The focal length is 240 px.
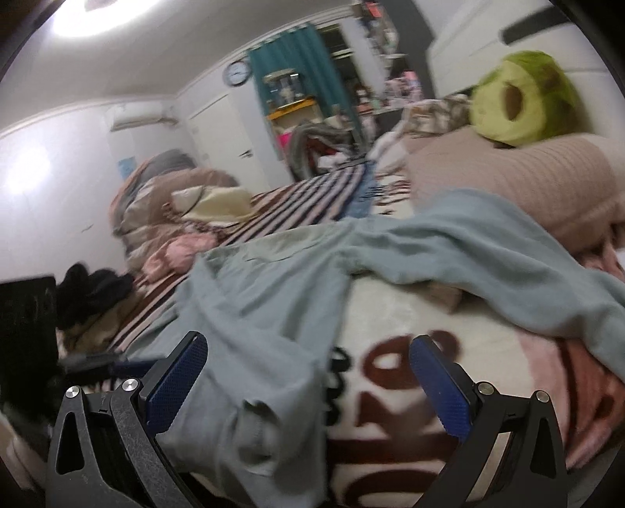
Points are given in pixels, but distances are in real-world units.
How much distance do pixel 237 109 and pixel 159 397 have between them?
3678 millimetres

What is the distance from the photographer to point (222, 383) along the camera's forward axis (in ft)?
0.614

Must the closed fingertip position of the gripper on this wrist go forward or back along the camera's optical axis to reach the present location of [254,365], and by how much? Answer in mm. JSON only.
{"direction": "forward", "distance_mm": 63}

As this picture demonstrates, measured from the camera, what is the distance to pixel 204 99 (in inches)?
110.05

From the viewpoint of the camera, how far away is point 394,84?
1635mm

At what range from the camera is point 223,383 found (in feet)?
0.610

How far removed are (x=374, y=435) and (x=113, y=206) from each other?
1298 mm

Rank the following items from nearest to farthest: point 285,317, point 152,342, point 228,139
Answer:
point 285,317, point 152,342, point 228,139

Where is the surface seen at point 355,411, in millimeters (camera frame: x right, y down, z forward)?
(33, 100, 142)

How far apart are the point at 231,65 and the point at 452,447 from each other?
398.6cm

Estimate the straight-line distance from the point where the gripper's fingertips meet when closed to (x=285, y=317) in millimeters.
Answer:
125

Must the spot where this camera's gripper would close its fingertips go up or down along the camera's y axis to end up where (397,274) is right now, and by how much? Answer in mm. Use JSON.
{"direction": "up", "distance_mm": 28}

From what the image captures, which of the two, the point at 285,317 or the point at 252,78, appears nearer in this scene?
the point at 285,317

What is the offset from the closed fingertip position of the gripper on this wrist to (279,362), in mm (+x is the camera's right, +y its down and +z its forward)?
(-23, 41, 54)

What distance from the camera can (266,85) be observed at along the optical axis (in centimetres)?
245.6

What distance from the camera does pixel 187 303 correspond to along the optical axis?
0.375m

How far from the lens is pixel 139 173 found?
876 mm

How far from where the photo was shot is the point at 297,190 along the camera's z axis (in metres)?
1.144

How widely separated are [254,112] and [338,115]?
3.911 feet

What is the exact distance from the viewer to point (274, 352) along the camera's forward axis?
0.641 ft

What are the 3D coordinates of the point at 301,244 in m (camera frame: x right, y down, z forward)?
(-0.011, -0.039, 0.451)

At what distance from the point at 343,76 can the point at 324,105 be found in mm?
538

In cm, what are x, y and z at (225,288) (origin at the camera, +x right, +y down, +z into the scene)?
(-13.5, 3.8, 38.4)

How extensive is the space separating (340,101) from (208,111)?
6.571ft

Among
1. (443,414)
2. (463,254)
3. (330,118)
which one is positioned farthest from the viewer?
(330,118)

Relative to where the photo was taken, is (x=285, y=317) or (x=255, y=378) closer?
(x=255, y=378)

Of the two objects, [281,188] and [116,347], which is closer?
[116,347]
